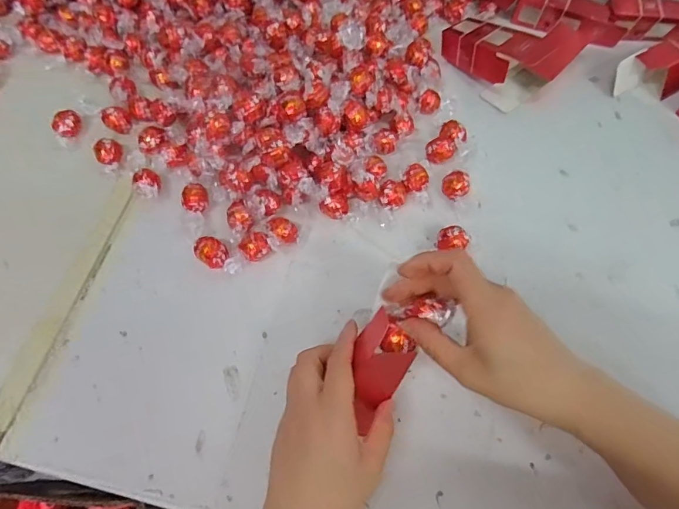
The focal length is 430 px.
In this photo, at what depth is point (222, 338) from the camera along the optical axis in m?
0.41

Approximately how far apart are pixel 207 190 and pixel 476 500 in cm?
39.2

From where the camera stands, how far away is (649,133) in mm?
515

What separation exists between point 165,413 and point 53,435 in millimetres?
91

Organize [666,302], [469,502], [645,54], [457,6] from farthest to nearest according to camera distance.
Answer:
[457,6] > [645,54] > [666,302] > [469,502]

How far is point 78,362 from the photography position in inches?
15.63

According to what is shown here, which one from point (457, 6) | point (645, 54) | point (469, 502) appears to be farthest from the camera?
point (457, 6)

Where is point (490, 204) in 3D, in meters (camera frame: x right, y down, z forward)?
(0.164, -0.054, 0.473)

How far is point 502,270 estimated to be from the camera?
44.2 cm

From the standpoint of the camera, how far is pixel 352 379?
311 mm

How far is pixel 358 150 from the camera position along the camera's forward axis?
481 millimetres

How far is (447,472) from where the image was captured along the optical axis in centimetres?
36.1

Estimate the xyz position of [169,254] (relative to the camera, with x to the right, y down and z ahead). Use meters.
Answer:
(-0.172, 0.000, 0.439)

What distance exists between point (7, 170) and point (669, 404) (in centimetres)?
71.9

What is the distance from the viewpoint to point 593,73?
22.12 inches

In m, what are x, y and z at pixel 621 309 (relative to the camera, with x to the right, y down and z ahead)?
(0.276, 0.054, 0.424)

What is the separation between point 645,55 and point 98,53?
2.201 ft

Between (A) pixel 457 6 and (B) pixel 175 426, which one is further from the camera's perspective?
(A) pixel 457 6

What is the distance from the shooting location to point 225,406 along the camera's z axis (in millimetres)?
384

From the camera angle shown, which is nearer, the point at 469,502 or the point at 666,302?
the point at 469,502

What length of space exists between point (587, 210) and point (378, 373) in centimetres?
30.5

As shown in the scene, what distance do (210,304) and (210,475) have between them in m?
0.15

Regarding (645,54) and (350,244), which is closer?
(350,244)
